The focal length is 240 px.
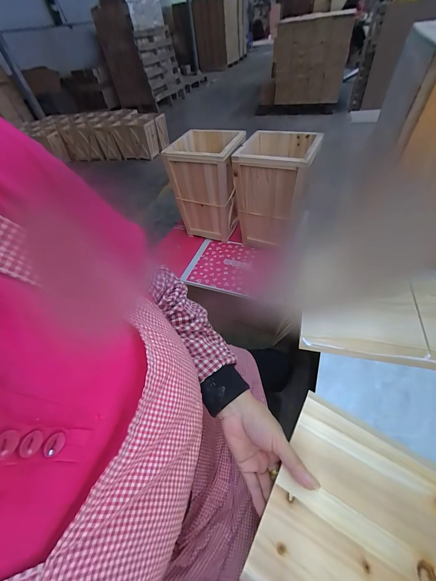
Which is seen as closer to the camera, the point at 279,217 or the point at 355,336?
the point at 355,336

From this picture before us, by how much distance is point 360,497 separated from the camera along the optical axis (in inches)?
11.19

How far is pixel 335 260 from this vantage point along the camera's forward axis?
752 mm

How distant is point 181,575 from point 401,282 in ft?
1.969

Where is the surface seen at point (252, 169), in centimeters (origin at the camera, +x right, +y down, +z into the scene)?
(11.0, -38.8, 75.9)

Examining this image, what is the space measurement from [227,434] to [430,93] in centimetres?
55.9

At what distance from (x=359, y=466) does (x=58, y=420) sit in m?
0.350

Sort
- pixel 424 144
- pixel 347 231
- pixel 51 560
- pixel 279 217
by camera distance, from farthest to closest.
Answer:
pixel 279 217
pixel 347 231
pixel 424 144
pixel 51 560

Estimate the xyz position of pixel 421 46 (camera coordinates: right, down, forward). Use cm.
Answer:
(43.4, -52.2, 50.5)

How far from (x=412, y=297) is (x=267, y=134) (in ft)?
2.384

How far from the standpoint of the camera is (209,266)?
991 millimetres

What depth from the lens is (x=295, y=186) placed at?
2.494ft

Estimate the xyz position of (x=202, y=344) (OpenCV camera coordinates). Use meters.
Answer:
(-0.022, 0.079, 0.348)

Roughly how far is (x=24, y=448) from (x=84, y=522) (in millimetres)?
65

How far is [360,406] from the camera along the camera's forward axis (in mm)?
362

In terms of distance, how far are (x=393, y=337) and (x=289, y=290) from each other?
18.06 inches

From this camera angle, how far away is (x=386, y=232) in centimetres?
53.1

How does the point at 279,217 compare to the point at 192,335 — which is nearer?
the point at 192,335

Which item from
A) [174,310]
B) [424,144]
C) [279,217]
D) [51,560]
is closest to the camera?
[51,560]

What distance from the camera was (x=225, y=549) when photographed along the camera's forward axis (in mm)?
344

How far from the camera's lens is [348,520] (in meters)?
0.272

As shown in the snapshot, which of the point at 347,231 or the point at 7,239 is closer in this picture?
the point at 7,239

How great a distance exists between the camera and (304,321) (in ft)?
1.402
